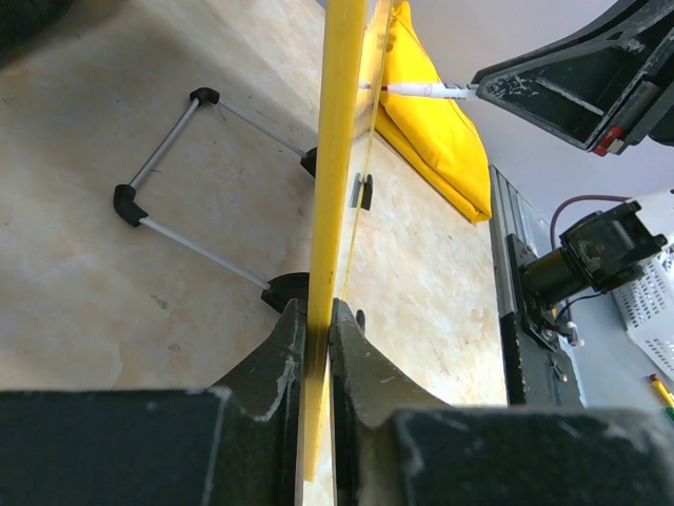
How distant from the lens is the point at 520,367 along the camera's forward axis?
47.1 centimetres

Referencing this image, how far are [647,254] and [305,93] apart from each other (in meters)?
0.412

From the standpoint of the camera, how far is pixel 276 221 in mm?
335

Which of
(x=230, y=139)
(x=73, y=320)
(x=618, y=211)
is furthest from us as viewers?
(x=618, y=211)

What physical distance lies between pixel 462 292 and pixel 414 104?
0.770ft

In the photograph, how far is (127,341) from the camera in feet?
0.689

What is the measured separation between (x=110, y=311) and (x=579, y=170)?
0.842 m

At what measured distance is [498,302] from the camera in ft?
1.818

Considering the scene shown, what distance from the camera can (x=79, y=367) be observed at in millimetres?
189

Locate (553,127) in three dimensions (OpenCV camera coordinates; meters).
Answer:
(0.142, -0.083, 0.304)

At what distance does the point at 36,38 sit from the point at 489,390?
436mm

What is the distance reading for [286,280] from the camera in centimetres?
28.1

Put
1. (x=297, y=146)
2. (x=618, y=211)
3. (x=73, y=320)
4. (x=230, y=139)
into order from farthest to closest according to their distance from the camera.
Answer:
(x=618, y=211) → (x=297, y=146) → (x=230, y=139) → (x=73, y=320)

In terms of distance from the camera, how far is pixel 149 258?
241 mm

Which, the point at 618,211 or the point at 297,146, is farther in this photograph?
the point at 618,211

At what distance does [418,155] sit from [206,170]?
331mm

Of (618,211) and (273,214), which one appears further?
(618,211)

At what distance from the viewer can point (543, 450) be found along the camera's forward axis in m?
0.039

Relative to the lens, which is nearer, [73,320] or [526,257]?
[73,320]

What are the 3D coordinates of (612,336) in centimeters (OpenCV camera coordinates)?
(47.3, 14.4, 79.7)

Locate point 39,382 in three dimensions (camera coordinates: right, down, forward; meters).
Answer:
(-0.120, 0.052, 0.176)

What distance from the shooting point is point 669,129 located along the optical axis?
0.297 metres

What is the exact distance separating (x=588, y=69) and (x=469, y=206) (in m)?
0.326
